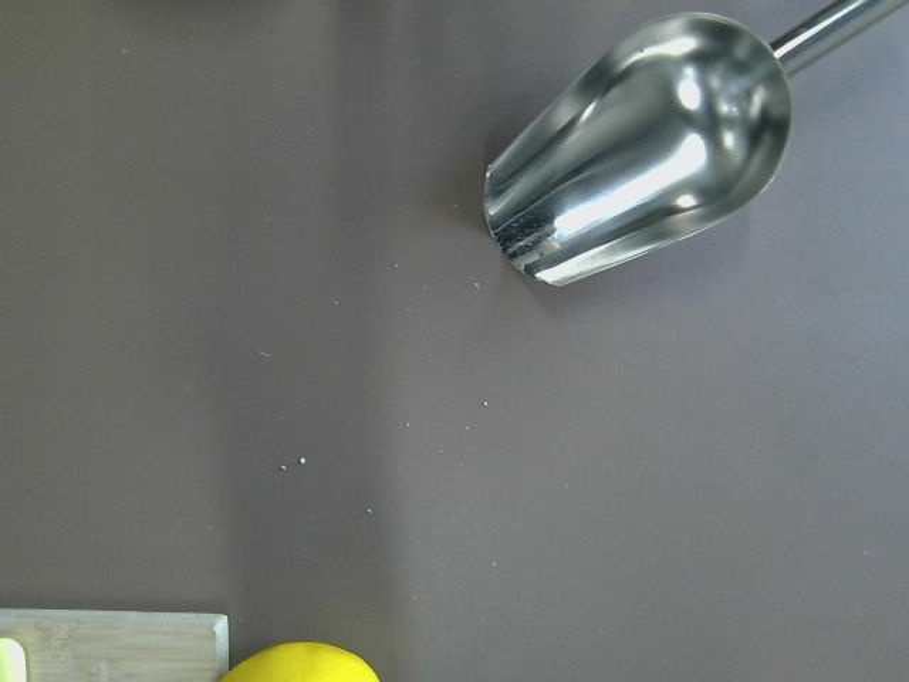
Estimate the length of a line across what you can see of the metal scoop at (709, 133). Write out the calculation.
True size: about 9.5 cm
Edges: (626, 40), (760, 191)
Size in pixels = sqrt((760 - 626)^2 + (191 - 40)^2) = 202 px
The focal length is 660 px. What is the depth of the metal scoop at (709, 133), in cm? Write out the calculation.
Distance from the camera = focal length * true size / size in pixels = 660 * 9.5 / 202 = 31.0 cm
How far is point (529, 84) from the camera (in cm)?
34.3
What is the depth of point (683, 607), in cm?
35.3
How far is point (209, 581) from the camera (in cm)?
35.7
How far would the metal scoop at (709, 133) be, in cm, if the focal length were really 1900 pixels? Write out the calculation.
Distance from the camera = focal length * true size / size in pixels = 1900 * 9.5 / 202 = 89.4 cm
